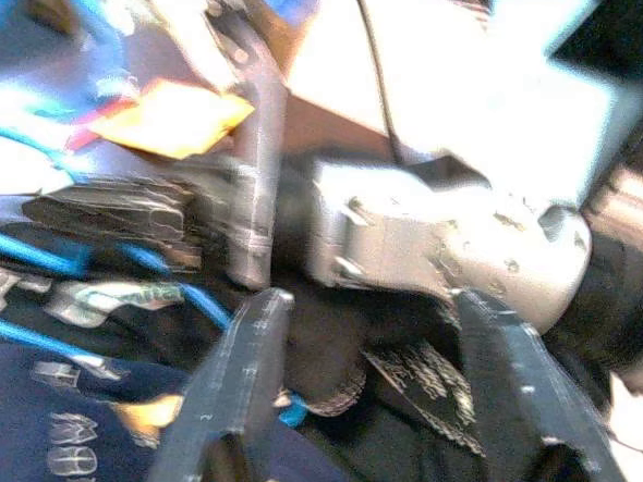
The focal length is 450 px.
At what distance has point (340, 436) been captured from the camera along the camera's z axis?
240 millimetres

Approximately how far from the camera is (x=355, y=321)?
0.640 feet

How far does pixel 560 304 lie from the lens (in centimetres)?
16.6

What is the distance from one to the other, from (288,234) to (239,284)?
0.092 ft

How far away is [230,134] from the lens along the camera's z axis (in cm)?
44.0

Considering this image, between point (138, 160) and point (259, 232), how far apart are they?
0.957ft

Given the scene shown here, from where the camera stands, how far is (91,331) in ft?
0.78

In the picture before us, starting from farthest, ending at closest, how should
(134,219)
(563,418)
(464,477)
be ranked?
(464,477), (134,219), (563,418)

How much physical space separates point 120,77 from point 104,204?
394mm

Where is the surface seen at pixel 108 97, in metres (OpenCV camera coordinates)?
(-0.220, -0.149, 0.462)

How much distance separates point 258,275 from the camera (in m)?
0.17

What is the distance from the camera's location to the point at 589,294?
0.17m

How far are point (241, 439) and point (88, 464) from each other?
0.14 metres

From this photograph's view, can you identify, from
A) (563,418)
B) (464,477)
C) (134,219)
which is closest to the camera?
(563,418)

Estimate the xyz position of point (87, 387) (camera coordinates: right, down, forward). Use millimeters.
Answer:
(-99, 62, 188)

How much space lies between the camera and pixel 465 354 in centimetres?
10.1

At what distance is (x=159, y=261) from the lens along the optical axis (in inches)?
6.91

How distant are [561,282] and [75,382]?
0.663ft

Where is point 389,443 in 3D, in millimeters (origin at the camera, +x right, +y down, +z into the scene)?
(38, 112, 240)

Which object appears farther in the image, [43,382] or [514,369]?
[43,382]

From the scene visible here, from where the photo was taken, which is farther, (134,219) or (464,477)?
(464,477)

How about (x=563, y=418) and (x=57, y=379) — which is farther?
(x=57, y=379)
